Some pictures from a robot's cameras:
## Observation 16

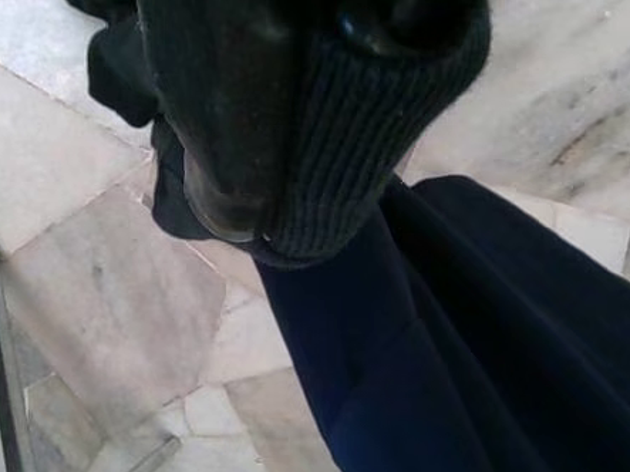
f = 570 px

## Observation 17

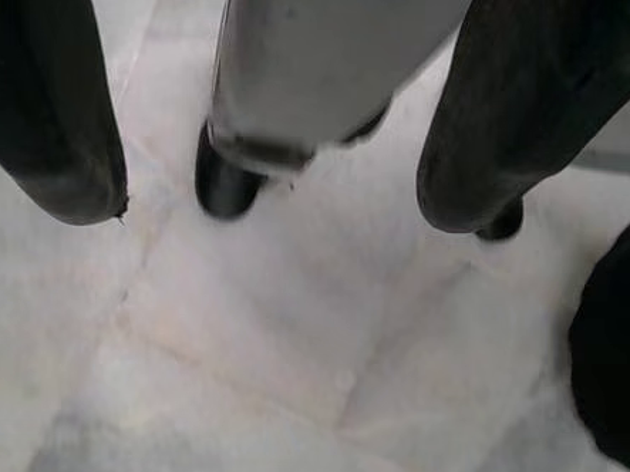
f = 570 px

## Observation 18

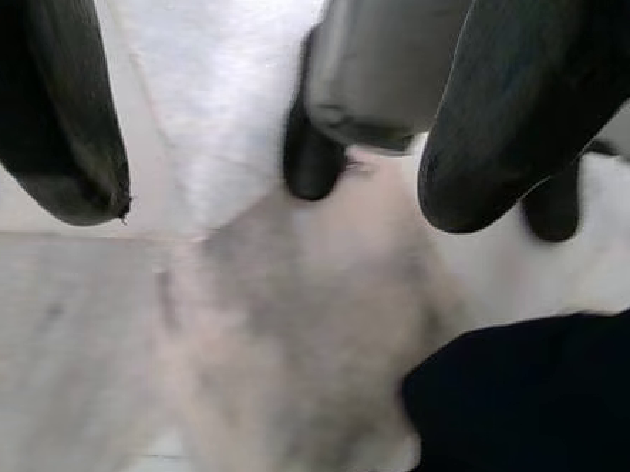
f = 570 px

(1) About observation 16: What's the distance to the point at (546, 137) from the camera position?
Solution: 757 millimeters.
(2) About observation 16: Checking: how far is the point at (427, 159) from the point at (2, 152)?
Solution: 517 millimeters.
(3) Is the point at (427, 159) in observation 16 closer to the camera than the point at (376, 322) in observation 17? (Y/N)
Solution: N.
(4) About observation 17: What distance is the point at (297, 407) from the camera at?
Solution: 620 millimeters.
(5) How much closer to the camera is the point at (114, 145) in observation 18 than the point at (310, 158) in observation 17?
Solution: 200 millimeters.
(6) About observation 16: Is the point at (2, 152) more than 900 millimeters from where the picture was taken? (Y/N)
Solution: N.
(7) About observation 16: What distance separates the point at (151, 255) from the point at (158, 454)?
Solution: 298 millimeters.
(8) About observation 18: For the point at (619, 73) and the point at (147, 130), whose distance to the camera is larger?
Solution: The point at (147, 130).
